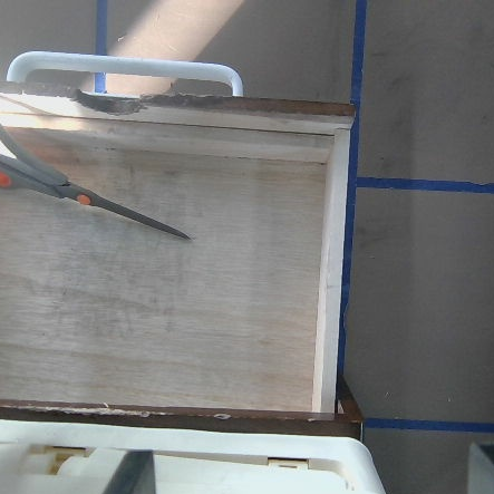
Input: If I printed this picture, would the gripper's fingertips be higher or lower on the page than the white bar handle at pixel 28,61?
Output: lower
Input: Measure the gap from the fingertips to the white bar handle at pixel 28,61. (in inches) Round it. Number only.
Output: 13
